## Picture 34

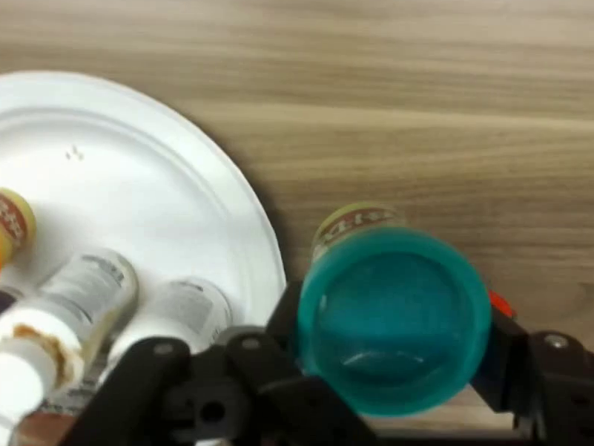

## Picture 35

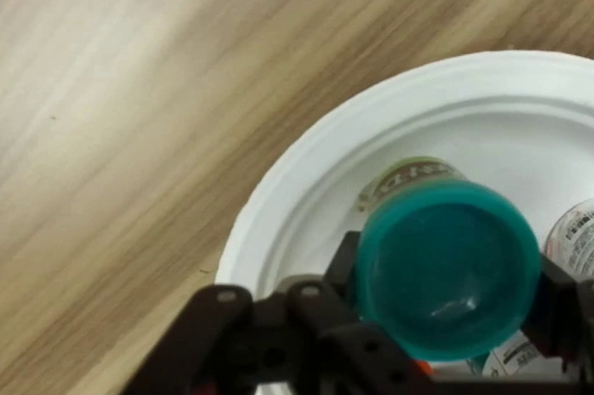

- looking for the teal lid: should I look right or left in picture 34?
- right
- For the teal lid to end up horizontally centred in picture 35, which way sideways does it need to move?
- left
